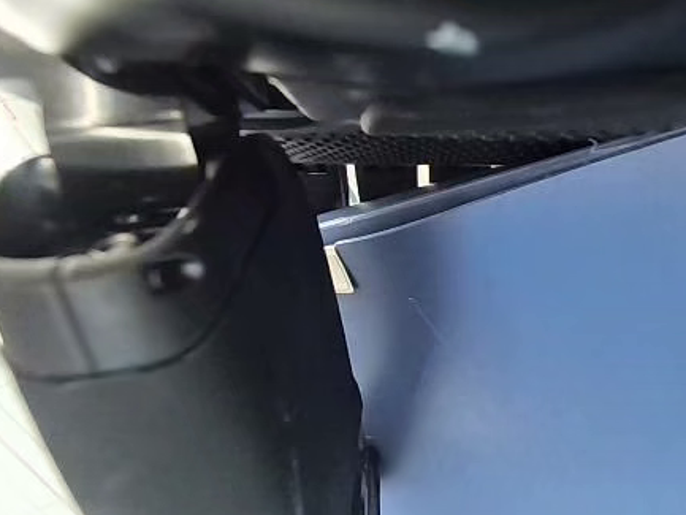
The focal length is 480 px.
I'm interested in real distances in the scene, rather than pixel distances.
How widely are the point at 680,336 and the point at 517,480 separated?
5.1 centimetres

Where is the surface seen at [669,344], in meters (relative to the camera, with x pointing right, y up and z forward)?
(0.071, -0.019, 0.098)

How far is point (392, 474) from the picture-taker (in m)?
0.114

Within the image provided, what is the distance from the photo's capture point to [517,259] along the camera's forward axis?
3.82 inches

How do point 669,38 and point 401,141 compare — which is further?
point 401,141

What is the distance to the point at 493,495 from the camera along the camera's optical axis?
0.115 meters

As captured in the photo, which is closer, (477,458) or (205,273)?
(205,273)

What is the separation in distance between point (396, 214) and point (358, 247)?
0.42 inches

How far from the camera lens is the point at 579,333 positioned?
99 mm

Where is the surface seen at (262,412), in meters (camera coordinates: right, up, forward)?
(-0.010, -0.020, 0.063)

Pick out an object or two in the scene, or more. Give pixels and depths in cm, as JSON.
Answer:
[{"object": "blue cover", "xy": [639, 365], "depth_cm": 9.9}]

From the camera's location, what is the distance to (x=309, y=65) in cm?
5.1

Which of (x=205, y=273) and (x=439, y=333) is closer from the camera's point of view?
(x=205, y=273)

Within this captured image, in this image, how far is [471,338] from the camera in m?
0.104

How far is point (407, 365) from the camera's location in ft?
0.354

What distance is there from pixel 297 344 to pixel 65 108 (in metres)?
0.040

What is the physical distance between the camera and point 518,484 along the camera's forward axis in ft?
0.369
